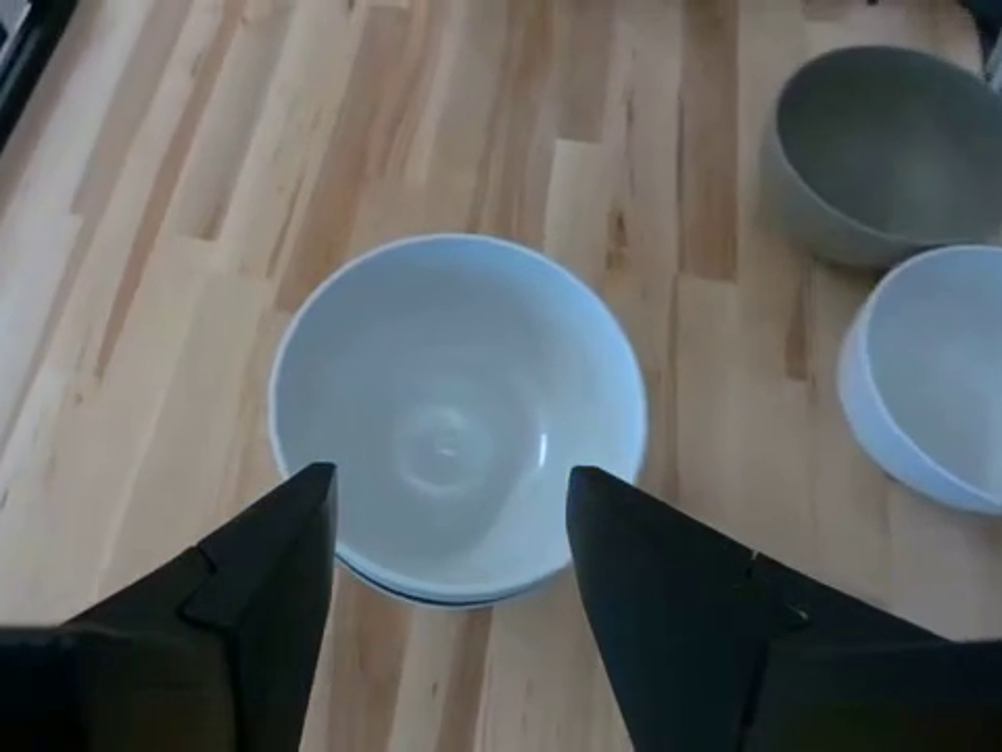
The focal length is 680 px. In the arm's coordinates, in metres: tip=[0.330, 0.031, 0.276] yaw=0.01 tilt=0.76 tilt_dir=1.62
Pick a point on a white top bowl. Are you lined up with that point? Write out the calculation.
White top bowl: at (460, 420)
Where the gripper would land, going straight down: (443, 608)
Offset right in the image ≈ 0.011 m
Offset up in the image ≈ 0.095 m
Image right, in the arm's axes = (cos(yaw), sin(yaw)) = (cos(0.01), sin(0.01)) = (1.000, 0.010)
Image up, in the arm's axes = (-sin(yaw), cos(yaw)) = (-0.010, 1.000)
Move = offset right × image right + offset up × image up = 0.011 × (1.000, 0.010) + 0.095 × (-0.010, 1.000) = (0.010, 0.095) m
Target = tip + move = (0.330, 0.031) + (0.010, 0.095) = (0.340, 0.126) m
Length of the move = √(0.010² + 0.095²) = 0.096 m
Lined up (within 0.02 m)? 0.096 ≥ 0.02, so no
